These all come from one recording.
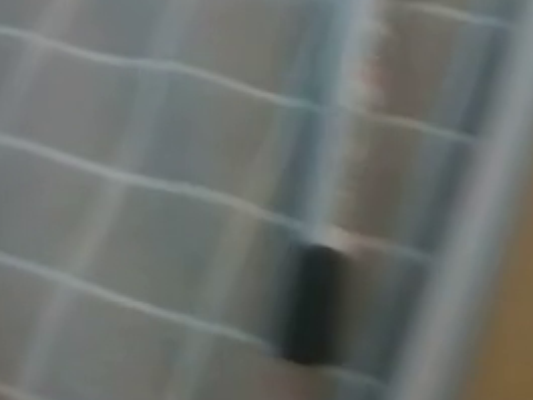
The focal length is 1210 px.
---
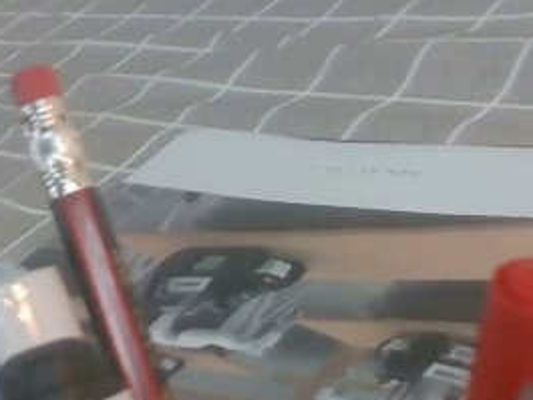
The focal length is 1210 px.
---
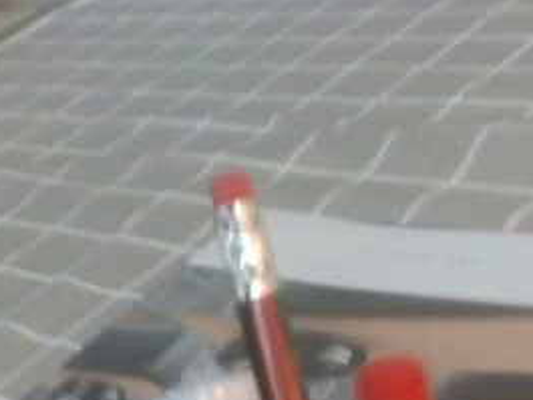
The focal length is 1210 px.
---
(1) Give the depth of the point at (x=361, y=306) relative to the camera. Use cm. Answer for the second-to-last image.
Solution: approximately 38.4 centimeters
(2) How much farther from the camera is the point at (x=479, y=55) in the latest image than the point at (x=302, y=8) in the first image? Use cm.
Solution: 27.1 centimeters
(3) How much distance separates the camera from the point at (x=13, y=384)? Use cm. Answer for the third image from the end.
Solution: approximately 36.0 centimeters
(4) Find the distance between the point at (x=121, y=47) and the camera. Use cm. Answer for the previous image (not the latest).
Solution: approximately 68.8 centimeters
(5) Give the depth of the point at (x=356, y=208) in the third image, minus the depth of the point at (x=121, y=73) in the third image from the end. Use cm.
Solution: 13.6 centimeters
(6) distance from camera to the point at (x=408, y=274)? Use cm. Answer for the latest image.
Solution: approximately 46.9 centimeters
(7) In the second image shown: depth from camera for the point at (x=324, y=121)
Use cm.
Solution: approximately 52.4 centimeters
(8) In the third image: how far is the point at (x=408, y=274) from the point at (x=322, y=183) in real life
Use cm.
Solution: approximately 11.4 centimeters
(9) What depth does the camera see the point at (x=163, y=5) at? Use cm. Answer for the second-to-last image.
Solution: approximately 73.5 centimeters
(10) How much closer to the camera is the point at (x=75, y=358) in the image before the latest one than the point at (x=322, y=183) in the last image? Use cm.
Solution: 42.0 centimeters
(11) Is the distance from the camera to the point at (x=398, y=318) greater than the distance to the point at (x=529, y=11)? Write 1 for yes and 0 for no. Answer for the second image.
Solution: 0
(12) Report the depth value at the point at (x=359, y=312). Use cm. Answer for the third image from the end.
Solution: approximately 34.0 centimeters
